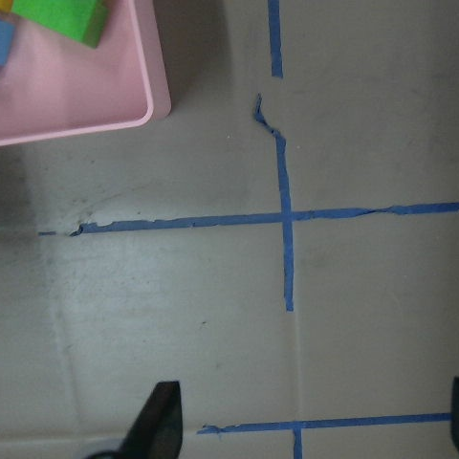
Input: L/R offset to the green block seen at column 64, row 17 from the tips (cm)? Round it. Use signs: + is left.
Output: +20
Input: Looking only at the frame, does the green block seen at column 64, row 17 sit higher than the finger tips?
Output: yes
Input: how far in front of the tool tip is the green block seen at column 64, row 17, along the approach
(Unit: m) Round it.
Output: 0.24
